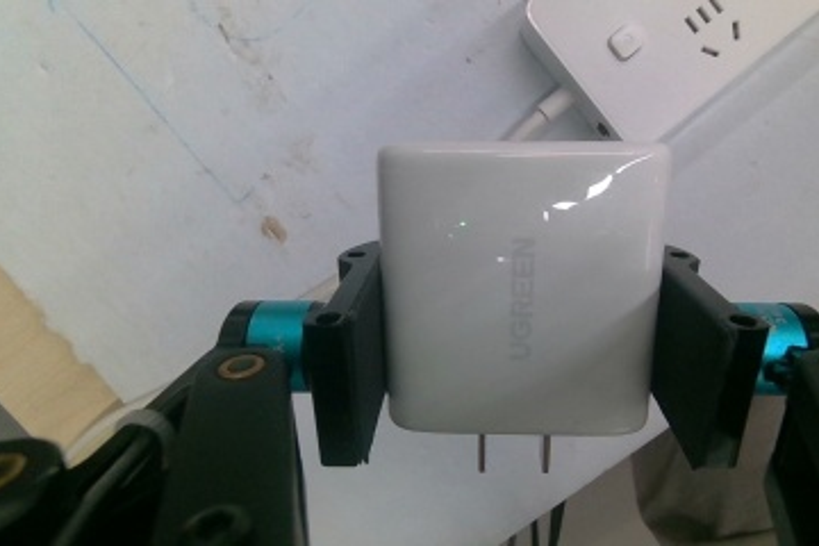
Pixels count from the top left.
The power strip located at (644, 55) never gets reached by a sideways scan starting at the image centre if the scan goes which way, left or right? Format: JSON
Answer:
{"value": "left"}
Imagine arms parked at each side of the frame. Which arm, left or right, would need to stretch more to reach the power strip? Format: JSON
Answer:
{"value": "left"}
